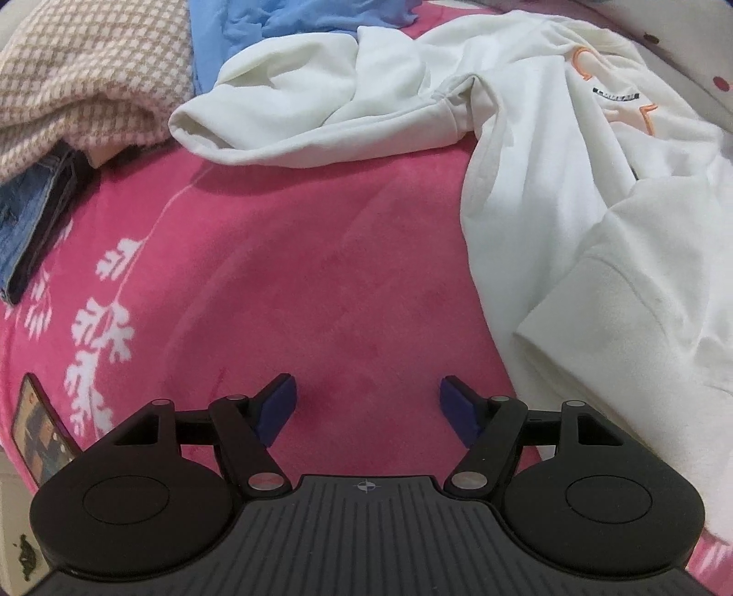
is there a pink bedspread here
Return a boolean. true
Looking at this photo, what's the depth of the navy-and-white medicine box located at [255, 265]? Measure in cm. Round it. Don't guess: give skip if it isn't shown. skip
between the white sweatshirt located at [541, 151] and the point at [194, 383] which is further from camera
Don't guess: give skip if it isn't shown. white sweatshirt located at [541, 151]
